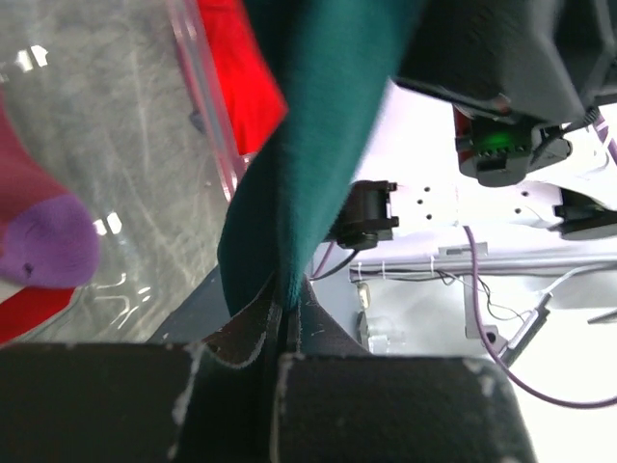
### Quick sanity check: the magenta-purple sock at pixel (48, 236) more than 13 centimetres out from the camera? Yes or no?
Yes

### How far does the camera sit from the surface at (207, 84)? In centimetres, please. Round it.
~22 centimetres

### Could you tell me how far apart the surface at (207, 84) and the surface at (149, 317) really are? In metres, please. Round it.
~0.18 metres

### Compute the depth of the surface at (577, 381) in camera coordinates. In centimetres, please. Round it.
~90 centimetres

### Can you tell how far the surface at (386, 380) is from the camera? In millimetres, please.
~32 millimetres

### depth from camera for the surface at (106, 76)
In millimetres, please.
~263 millimetres

